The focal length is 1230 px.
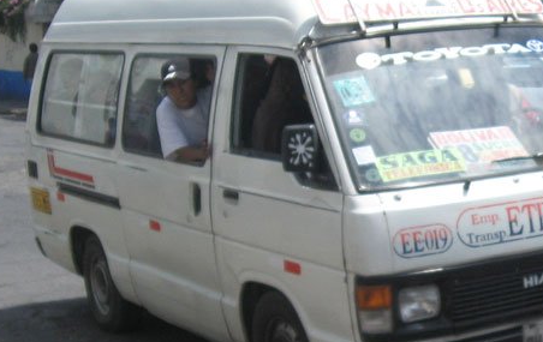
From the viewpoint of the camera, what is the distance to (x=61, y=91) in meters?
8.68

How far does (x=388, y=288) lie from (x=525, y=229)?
75cm

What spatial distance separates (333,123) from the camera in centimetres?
574

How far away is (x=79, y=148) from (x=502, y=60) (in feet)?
10.4

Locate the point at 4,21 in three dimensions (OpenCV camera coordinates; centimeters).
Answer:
(-947, -532, 4421)

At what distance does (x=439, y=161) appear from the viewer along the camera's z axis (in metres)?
5.73

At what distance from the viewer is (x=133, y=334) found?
844cm

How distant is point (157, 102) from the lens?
723cm

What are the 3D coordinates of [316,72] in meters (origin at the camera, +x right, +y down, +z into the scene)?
(0.21, -0.47, 5.89)

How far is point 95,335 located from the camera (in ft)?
27.9

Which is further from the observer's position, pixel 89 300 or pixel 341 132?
pixel 89 300

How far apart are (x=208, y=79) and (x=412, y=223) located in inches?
73.8

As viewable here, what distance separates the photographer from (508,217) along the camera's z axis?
5.61 meters

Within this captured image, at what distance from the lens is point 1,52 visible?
153ft

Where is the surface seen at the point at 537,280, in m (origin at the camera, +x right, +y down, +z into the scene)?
(1.24, 0.51, 5.69)

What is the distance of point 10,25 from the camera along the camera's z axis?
43977 mm

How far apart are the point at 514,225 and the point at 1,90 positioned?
4297cm

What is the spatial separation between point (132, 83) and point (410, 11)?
2.15 metres

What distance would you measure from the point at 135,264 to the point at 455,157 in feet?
8.56

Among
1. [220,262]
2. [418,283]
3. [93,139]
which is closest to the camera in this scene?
[418,283]

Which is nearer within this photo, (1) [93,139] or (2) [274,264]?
(2) [274,264]

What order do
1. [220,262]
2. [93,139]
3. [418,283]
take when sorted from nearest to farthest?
[418,283], [220,262], [93,139]
